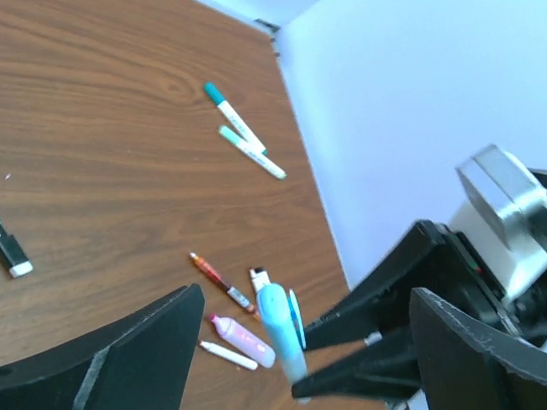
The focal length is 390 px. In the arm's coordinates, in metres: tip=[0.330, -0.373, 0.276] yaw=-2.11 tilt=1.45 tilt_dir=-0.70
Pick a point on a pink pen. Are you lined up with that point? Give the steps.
Pink pen: pixel (229, 328)
Spot straight below the gripper: (33, 379)
Error right in the picture ≈ 0.164 m
Error up in the picture ≈ 0.075 m
Picture right, in the arm's axes = (cos(yaw), sin(yaw)) = (cos(-2.11), sin(-2.11)) = (-0.513, -0.858)
Picture up, in the arm's axes = (-sin(yaw), cos(yaw)) = (0.858, -0.513)
Move = error right × picture right + error up × picture up = 0.164 × (-0.513, -0.858) + 0.075 × (0.858, -0.513) = (-0.020, -0.179) m
Target = tip + move = (0.330, -0.373) + (-0.020, -0.179) = (0.310, -0.552) m
Distance to move = √((-0.020)² + (-0.179)²) = 0.180 m
Lined up (within 0.02 m)? 0.180 ≥ 0.02, so no
